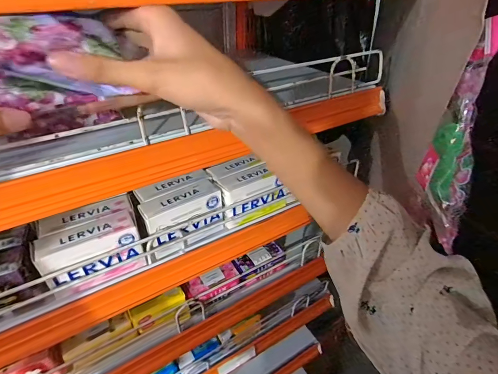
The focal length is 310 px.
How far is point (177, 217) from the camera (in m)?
0.36
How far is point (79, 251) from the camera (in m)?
0.31
